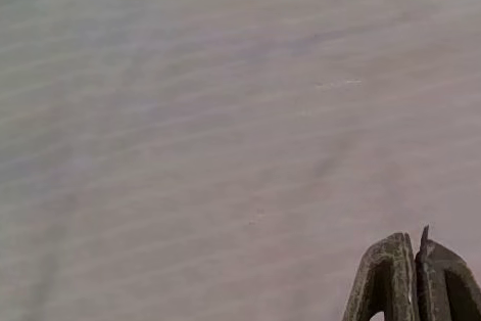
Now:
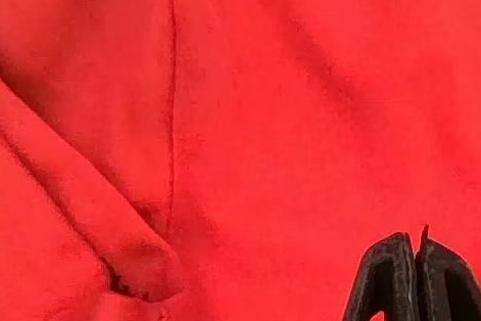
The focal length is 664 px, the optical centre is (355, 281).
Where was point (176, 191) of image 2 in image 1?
out of view
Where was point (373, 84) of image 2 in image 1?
out of view
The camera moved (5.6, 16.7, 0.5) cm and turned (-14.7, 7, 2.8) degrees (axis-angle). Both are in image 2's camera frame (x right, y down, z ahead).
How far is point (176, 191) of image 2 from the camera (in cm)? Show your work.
Same point in image 1: out of view, so can't triangulate
Depth by eye ~ 16.8 cm
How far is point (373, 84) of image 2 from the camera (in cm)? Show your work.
Same point in image 1: out of view, so can't triangulate
Depth by eye ~ 18.4 cm
